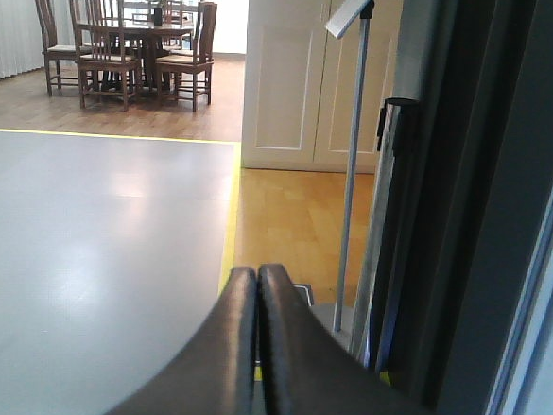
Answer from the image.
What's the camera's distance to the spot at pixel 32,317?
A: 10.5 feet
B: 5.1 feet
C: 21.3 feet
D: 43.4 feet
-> B
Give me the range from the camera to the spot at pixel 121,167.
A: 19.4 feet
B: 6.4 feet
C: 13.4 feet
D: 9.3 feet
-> D
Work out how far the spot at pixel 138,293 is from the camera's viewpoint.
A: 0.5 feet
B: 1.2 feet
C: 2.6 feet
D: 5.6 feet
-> D
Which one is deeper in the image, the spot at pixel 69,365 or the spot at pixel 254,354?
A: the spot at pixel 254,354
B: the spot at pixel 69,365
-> B
